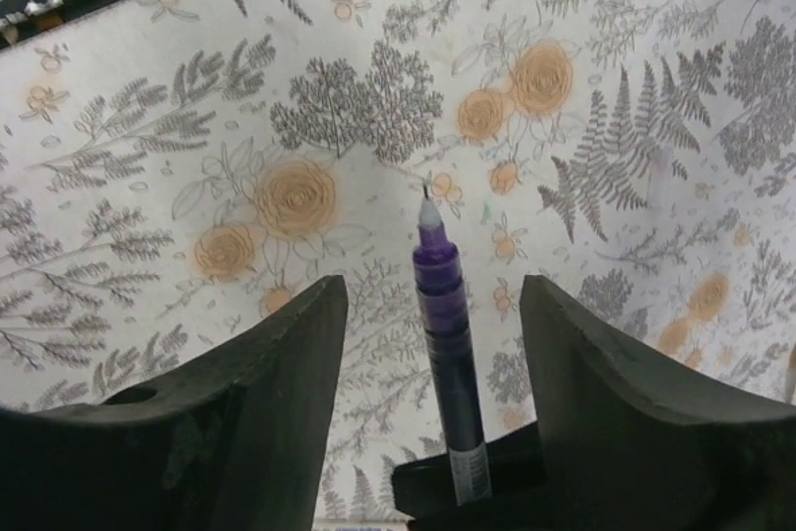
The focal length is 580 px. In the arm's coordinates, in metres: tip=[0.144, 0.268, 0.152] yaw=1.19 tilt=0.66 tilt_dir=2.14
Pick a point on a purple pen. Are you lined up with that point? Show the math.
Purple pen: at (439, 280)
Spot straight below the gripper: (303, 154)
Error right in the picture ≈ -0.011 m (measured in the arm's xy plane; from this camera angle, the point appears right of the landing spot)
Error up in the picture ≈ 0.017 m (measured in the arm's xy plane; from this camera angle, the point appears below the landing spot)
Picture right, in the arm's axes = (cos(yaw), sin(yaw)) = (cos(1.19), sin(1.19)) = (0.372, 0.928)
Picture up, in the arm's axes = (-sin(yaw), cos(yaw)) = (-0.928, 0.372)
Move = error right × picture right + error up × picture up = -0.011 × (0.372, 0.928) + 0.017 × (-0.928, 0.372) = (-0.020, -0.004) m
Goal = tip + move = (0.144, 0.268) + (-0.020, -0.004) = (0.124, 0.264) m
Length of the move = √((-0.020)² + (-0.004)²) = 0.02040 m
Lined up (within 0.02 m)? 0.02040 ≥ 0.02, so no
